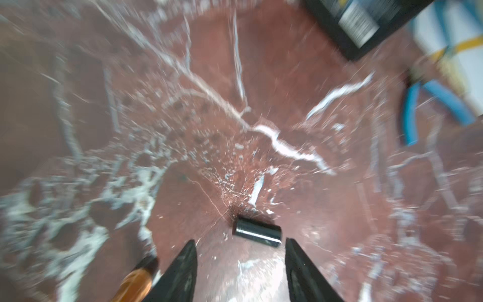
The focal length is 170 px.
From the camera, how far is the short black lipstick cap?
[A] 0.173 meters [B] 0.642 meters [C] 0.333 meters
[A] 0.173 meters

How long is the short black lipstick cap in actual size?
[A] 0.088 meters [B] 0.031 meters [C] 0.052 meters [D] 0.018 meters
[C] 0.052 meters

